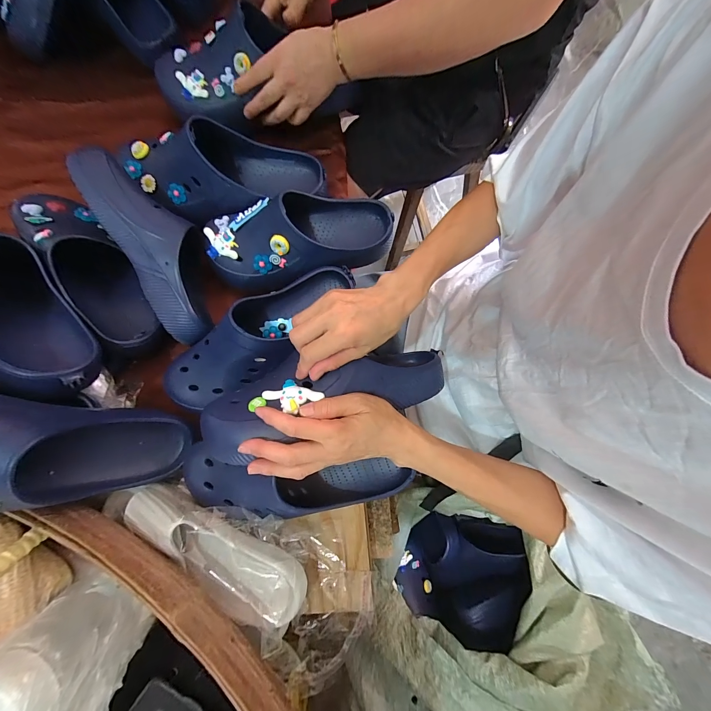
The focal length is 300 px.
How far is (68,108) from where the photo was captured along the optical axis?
0.530m

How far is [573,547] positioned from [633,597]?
0.047 metres

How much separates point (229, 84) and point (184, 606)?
65.7 centimetres

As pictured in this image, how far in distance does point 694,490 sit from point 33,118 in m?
0.985

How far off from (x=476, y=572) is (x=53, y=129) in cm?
122.8

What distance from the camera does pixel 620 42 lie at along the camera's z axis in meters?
0.213

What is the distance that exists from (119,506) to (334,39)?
648 mm

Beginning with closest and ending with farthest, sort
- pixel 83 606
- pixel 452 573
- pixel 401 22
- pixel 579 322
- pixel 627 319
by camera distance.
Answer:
pixel 627 319 < pixel 579 322 < pixel 83 606 < pixel 401 22 < pixel 452 573

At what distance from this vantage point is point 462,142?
1.768 ft

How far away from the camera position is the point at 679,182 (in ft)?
0.574

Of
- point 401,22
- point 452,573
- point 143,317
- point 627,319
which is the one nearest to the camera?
point 627,319

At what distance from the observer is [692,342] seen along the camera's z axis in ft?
0.513

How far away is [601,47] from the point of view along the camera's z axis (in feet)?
4.342

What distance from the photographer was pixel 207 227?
41.3 cm

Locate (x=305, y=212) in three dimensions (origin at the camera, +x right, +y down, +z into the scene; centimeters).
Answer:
(-7.1, -20.5, 43.5)

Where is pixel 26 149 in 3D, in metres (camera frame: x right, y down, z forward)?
(-0.568, -0.355, 0.526)

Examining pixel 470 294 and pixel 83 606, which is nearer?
pixel 83 606

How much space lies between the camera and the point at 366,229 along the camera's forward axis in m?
0.444

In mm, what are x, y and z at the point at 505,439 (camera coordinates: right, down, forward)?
(213, 119, 434)

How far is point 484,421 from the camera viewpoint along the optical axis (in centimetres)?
42.6

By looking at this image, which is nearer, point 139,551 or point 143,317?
point 139,551

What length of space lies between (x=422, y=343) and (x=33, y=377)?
49.7 cm
